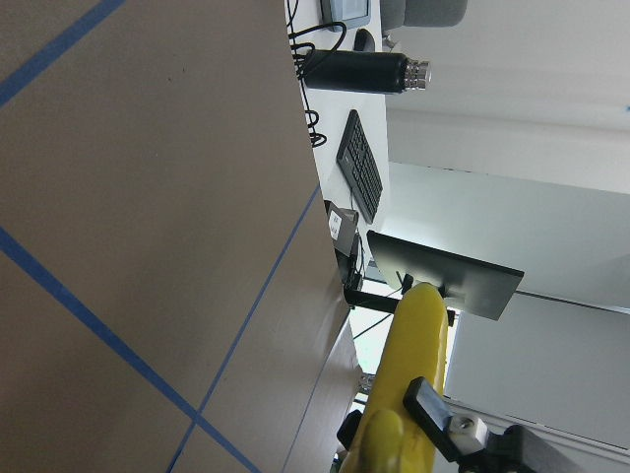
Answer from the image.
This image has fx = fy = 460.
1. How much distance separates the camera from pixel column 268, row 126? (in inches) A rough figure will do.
The camera is 22 inches from pixel column 268, row 126.
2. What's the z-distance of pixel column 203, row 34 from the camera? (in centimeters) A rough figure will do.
I'd say 42 centimeters.
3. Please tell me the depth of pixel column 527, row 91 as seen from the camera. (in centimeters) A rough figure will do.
The camera is 235 centimeters from pixel column 527, row 91.
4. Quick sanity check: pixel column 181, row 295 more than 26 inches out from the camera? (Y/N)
N.
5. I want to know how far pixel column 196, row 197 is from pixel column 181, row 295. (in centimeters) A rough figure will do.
Close to 10 centimeters.
